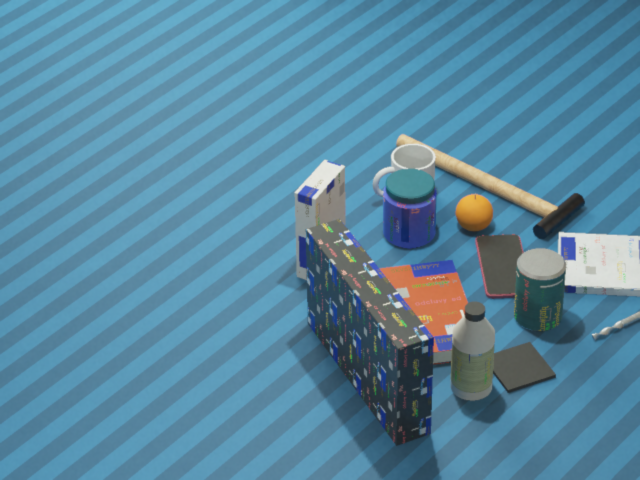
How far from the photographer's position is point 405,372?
9.097 feet

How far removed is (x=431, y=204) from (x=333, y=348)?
1.055 ft

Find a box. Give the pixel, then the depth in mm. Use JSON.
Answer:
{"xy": [370, 331], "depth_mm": 2819}

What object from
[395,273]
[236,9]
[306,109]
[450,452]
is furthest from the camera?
[236,9]

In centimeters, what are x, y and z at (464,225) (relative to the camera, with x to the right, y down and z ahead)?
(23.3, -2.3, 321.6)

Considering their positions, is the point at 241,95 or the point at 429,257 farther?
the point at 241,95

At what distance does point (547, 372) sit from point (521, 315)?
0.375 ft

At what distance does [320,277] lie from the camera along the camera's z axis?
116.10 inches

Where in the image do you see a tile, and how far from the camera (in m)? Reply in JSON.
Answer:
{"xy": [521, 367], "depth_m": 2.972}

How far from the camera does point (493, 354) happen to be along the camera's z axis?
114.16 inches

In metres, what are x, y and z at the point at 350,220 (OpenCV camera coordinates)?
(0.050, -0.032, 3.264)

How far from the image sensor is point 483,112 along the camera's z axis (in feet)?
11.475

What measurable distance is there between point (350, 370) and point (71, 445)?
0.422m

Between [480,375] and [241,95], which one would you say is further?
[241,95]

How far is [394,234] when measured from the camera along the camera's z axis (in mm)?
3191

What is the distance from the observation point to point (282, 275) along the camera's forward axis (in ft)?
10.356

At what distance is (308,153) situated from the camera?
11.186ft

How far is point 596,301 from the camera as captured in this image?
309.8 centimetres

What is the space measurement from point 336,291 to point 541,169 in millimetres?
613
